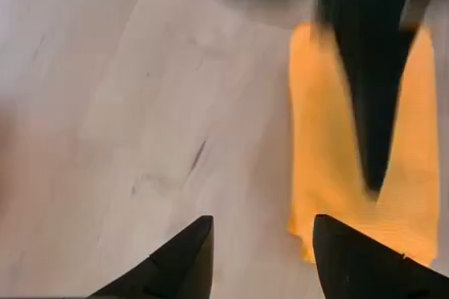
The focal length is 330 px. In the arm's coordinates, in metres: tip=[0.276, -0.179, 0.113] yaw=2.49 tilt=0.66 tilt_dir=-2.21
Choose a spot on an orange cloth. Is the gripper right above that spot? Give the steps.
Orange cloth: pixel (395, 218)
Going straight down, the gripper lands at: (249, 259)
Gap right in the picture ≈ 0.090 m
Gap up in the picture ≈ 0.022 m
Picture right, in the arm's axes = (cos(yaw), sin(yaw)) = (cos(2.49), sin(2.49)) = (-0.795, 0.606)
Picture up, in the arm's axes = (-sin(yaw), cos(yaw)) = (-0.606, -0.795)
Move = gap right · picture right + gap up · picture up = 0.090 · (-0.795, 0.606) + 0.022 · (-0.606, -0.795) = (-0.085, 0.037) m
Goal = tip + move = (0.276, -0.179) + (-0.085, 0.037) = (0.191, -0.142) m
Distance to move = √((-0.085)² + 0.037²) = 0.093 m
Lined up (within 0.02 m)? 0.093 ≥ 0.02, so no
